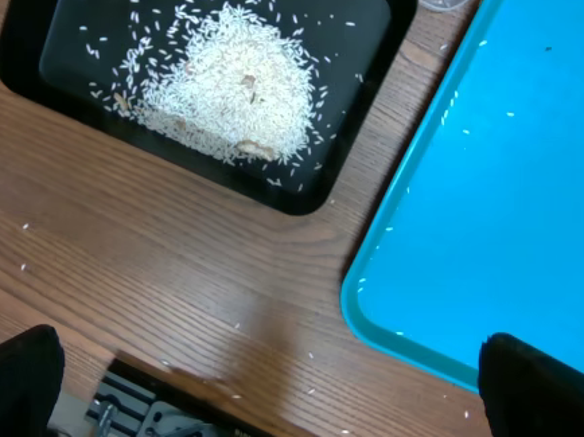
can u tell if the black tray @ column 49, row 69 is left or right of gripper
Should be left.
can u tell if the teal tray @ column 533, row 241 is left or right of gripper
Should be right.
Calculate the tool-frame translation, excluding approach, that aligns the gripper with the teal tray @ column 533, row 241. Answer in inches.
Shift 8.3 inches right and 4.6 inches down.
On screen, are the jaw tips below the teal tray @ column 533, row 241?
Yes.
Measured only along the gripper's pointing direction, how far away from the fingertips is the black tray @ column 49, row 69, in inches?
11.6 inches more.
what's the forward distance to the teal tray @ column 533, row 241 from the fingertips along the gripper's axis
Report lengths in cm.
Around 23.1 centimetres forward.
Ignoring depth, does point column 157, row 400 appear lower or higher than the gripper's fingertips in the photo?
Point column 157, row 400 is lower in the photo.
